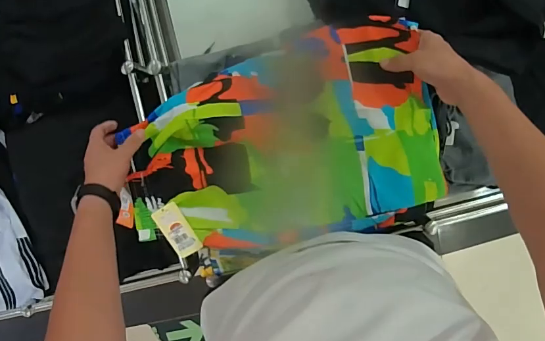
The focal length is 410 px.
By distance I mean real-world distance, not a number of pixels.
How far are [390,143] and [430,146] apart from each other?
6.2 centimetres

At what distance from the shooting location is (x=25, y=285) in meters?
0.716

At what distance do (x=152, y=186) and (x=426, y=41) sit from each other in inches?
17.49

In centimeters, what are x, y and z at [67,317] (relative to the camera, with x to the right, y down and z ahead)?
(-21.6, 14.5, 36.3)

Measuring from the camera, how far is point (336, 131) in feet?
1.910

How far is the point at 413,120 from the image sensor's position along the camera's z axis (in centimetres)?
54.9

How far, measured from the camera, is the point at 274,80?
1.923ft

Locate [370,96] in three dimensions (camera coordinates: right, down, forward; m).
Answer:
(0.137, -0.108, 0.558)

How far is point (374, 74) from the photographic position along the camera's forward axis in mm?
557

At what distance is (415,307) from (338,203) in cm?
31.6

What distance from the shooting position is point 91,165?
0.526 m

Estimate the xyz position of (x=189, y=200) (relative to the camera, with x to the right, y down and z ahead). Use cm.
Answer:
(-12.4, 4.4, 59.9)

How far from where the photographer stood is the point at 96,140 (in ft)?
1.807

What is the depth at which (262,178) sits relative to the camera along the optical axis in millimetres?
623

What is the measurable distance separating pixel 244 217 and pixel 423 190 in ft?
0.899

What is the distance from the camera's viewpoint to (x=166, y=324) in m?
1.616
